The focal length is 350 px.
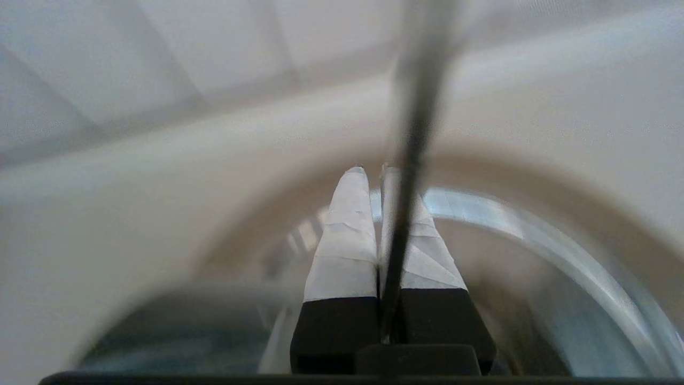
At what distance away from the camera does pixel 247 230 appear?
0.241 m

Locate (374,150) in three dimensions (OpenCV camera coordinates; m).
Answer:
(0.024, -0.035, 0.260)

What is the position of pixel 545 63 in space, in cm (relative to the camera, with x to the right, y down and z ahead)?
(15.6, -10.4, 26.6)

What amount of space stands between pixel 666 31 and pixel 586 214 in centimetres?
17.4

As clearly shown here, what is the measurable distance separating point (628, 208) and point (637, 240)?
2.3cm

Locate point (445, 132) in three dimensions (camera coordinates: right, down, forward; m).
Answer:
(0.075, -0.048, 0.255)

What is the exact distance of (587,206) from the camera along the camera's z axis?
0.205m

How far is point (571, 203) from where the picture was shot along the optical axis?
208mm

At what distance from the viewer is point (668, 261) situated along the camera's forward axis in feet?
0.594

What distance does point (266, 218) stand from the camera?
24.2cm

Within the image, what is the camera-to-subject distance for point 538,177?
8.79 inches

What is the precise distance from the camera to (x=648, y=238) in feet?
0.622

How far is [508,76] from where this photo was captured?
0.267 meters

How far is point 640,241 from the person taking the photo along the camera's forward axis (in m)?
0.188
